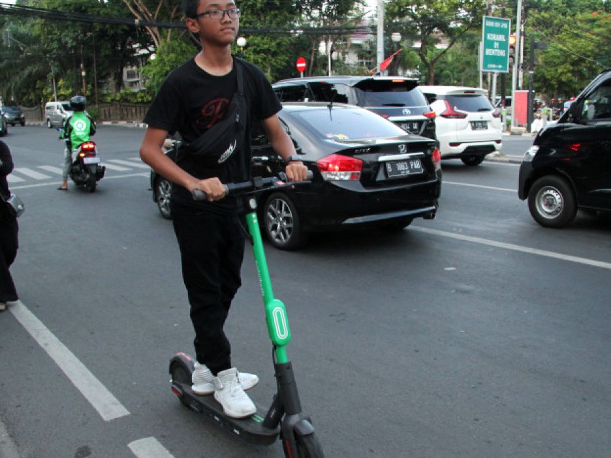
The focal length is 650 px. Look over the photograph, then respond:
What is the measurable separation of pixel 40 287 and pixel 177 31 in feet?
126

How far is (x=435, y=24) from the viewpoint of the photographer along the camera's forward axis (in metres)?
46.3

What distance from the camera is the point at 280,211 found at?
7382 mm

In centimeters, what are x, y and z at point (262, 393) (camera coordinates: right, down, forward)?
(-26, 98, 386)

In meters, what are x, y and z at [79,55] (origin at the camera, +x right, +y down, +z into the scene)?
(-16.94, -13.08, 49.59)

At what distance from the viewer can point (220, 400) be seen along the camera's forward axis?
128 inches

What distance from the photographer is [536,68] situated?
58504mm

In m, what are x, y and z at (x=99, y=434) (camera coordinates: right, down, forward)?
(-1.09, 1.08, 3.46)

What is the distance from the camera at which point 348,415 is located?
354cm

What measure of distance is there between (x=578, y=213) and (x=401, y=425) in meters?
6.66

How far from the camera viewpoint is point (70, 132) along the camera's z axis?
12.8 meters

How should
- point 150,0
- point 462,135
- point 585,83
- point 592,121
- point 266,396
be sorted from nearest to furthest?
point 266,396, point 592,121, point 462,135, point 150,0, point 585,83

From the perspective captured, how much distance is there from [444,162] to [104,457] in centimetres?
1370

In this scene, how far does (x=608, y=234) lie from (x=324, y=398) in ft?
17.4

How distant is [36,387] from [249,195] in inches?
83.8

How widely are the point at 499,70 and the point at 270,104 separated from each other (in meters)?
23.2

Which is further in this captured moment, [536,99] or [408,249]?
[536,99]

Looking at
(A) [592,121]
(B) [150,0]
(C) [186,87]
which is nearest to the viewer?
(C) [186,87]

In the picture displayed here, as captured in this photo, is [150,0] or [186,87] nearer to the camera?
[186,87]

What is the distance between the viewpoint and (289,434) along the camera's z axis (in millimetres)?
2810

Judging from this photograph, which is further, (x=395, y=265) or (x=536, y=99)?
(x=536, y=99)

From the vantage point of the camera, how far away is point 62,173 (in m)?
13.4

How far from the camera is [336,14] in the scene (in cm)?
4314
